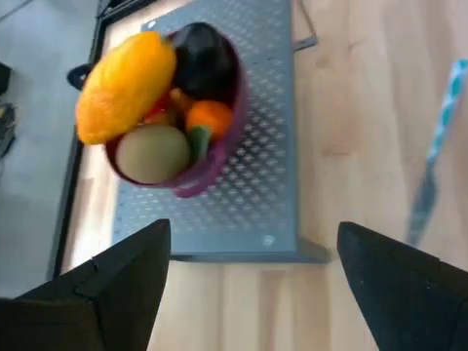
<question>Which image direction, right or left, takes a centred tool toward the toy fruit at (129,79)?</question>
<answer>left</answer>
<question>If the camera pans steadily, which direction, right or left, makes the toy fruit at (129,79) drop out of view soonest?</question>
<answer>right</answer>
